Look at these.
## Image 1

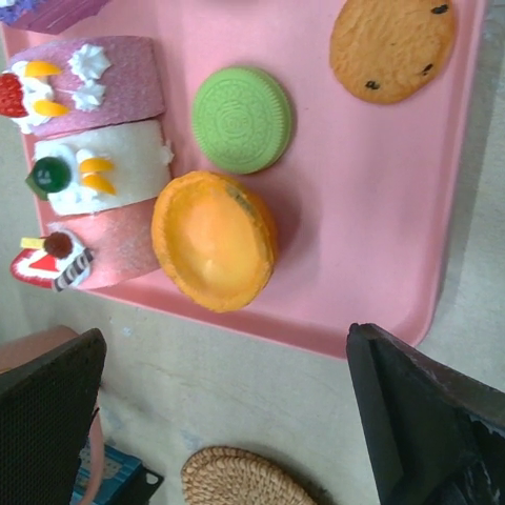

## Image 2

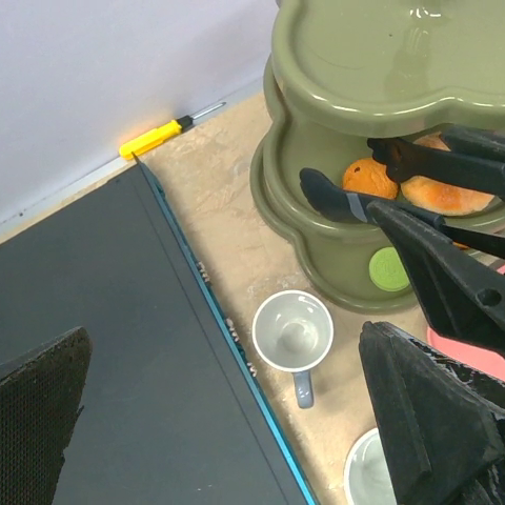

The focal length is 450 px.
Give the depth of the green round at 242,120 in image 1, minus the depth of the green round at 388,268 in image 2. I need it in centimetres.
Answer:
-26.9
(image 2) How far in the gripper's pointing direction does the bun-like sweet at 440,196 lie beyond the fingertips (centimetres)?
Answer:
12.4
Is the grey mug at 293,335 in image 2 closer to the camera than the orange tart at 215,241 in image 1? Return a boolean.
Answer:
false
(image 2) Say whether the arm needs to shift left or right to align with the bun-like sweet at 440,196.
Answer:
right
